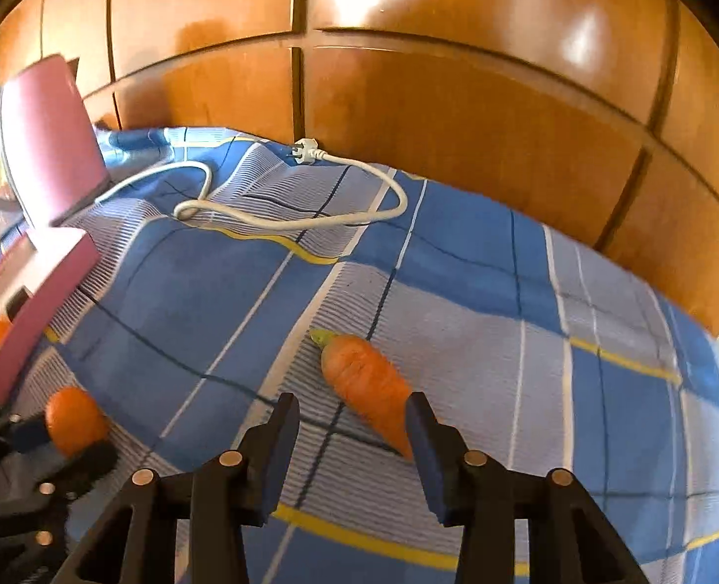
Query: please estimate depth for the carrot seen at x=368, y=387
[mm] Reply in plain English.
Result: The distance between the lens and the carrot seen at x=368, y=387 is 130 mm.
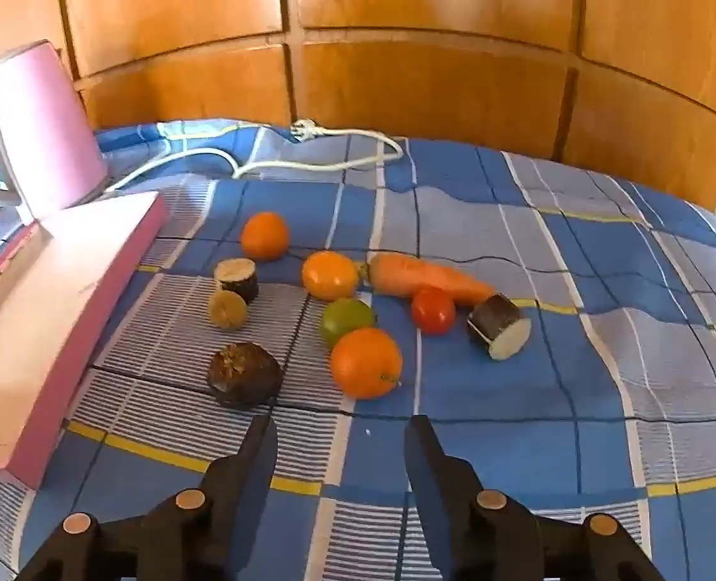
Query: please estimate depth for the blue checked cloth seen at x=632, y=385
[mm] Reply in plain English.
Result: The distance between the lens and the blue checked cloth seen at x=632, y=385 is 209 mm.
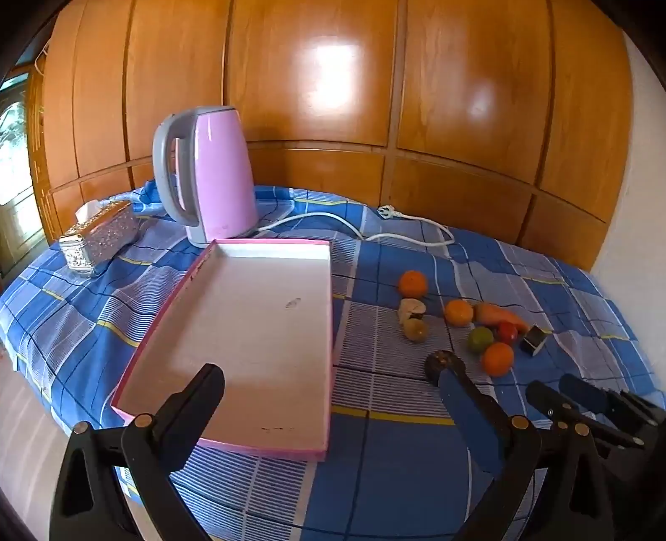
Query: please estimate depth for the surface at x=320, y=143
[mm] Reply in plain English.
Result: The distance between the lens and the surface at x=320, y=143 is 522 mm.
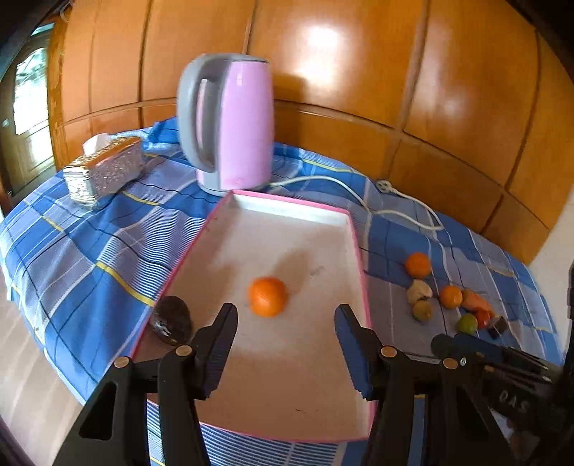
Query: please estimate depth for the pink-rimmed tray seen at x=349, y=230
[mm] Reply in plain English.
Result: The distance between the lens and the pink-rimmed tray seen at x=349, y=230 is 293 mm.
